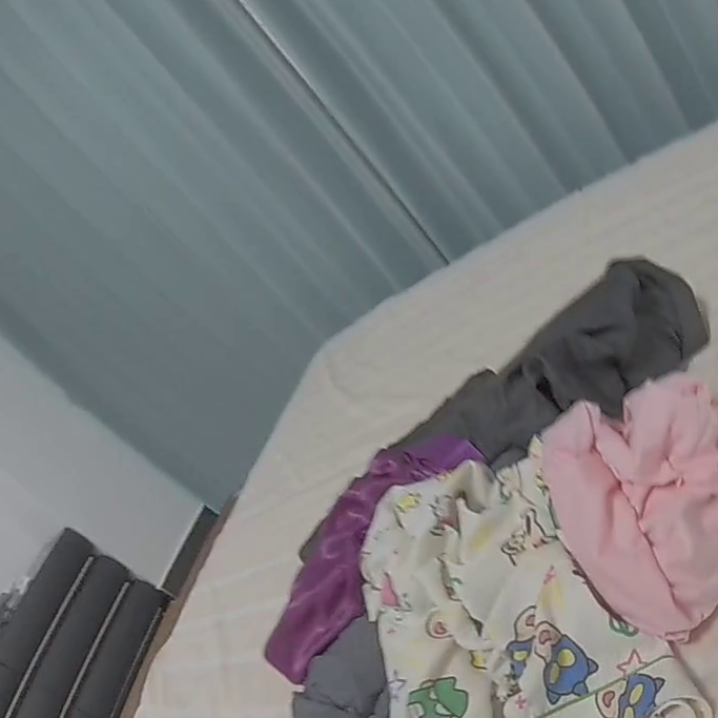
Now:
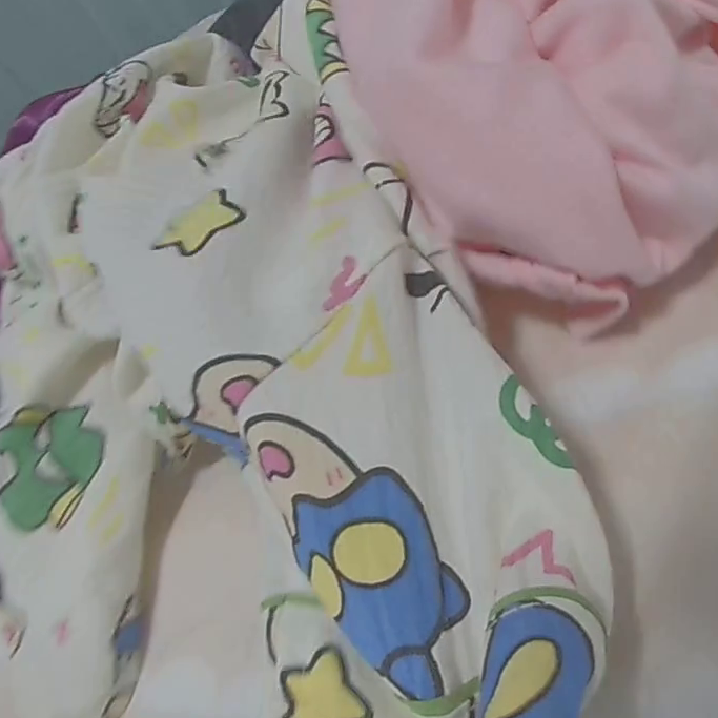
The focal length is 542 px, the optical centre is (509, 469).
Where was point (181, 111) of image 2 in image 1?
[482, 528]
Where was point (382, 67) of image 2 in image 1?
[585, 554]
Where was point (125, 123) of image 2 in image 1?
[452, 531]
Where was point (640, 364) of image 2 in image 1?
[700, 658]
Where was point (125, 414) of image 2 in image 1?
[476, 682]
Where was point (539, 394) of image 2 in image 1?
[662, 673]
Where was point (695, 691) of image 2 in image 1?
out of view
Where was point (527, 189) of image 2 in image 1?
[647, 608]
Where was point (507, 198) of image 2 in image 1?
[640, 612]
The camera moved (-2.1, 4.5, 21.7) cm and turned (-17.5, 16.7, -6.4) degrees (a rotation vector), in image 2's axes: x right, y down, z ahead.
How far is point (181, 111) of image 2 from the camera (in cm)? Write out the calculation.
Match in image 1: (482, 528)
Lens distortion: too large to triangulate
Depth by eye ≈ 14.2 cm
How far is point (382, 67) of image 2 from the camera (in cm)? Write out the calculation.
Match in image 1: (585, 554)
Lens distortion: too large to triangulate
Depth by eye ≈ 10.8 cm
